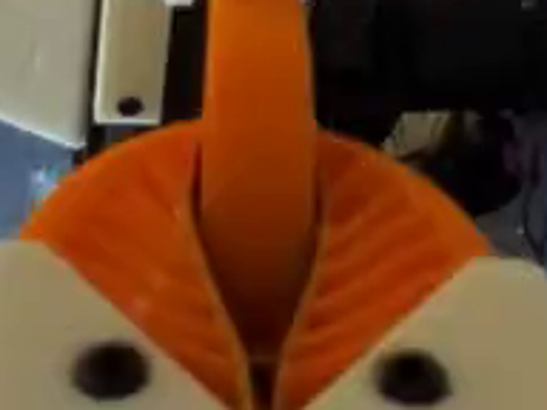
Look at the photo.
In the comparison between point (x=266, y=160) and point (x=149, y=27), the closer to the camera is point (x=266, y=160).
Along the camera's viewing axis, point (x=129, y=64) is 0.283 metres out.
Comparing point (x=292, y=217) and point (x=474, y=78), the smaller distance from the camera belongs to point (x=292, y=217).
